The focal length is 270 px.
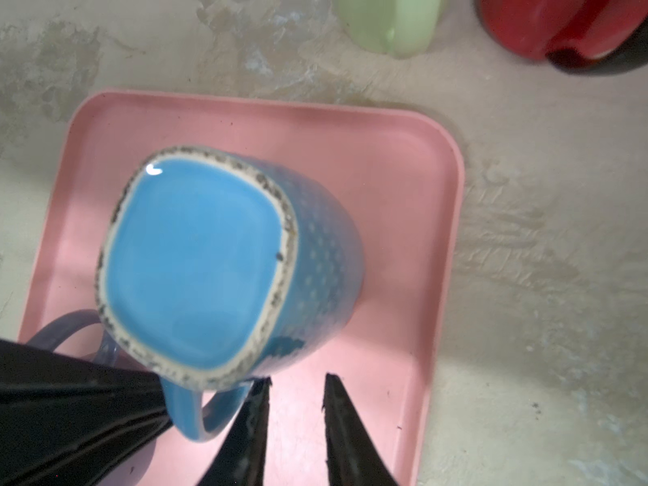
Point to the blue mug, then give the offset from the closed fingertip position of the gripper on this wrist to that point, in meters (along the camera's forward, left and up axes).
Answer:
(194,265), offset (-0.032, 0.020, 0.044)

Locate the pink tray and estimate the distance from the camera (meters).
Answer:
(396, 210), 0.158 meters

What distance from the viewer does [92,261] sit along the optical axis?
185 mm

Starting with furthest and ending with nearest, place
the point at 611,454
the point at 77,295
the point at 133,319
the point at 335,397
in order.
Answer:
the point at 77,295, the point at 611,454, the point at 335,397, the point at 133,319

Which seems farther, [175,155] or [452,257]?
[452,257]

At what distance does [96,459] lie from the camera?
0.295 ft

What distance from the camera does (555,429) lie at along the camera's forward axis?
0.143 m

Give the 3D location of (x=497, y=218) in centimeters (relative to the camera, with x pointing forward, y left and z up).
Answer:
(15.4, -9.0, 1.2)

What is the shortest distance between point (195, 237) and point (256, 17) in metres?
0.192

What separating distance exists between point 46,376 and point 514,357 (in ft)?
0.633

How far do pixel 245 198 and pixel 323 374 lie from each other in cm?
12.5

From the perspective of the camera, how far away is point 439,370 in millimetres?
151

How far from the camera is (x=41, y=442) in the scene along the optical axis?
0.065m

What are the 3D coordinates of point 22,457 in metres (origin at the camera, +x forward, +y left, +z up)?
(0.060, 0.074, -0.049)

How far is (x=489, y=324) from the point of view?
15.0 cm

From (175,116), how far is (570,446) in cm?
28.4

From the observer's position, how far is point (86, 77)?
0.203 m

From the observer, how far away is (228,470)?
5.7 centimetres

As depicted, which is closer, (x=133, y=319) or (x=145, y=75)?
(x=133, y=319)
